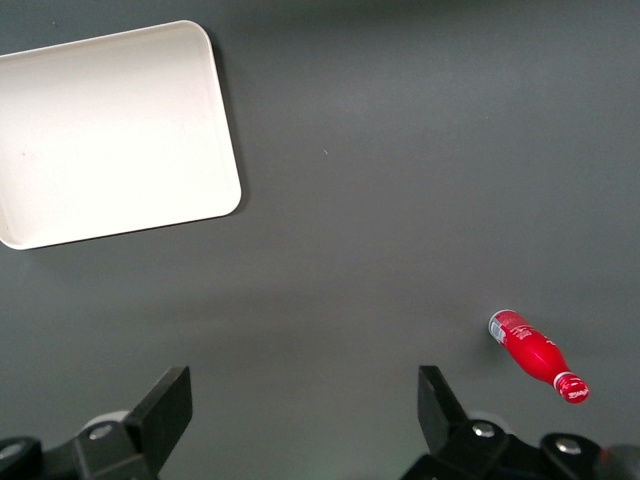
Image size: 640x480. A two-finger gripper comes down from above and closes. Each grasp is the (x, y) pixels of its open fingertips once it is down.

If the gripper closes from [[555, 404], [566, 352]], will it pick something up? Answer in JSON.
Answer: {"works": true}

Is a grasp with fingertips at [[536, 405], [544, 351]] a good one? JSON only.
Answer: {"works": false, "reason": "slips"}

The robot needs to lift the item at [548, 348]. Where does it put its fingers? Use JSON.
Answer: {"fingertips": [[541, 390], [573, 360]]}

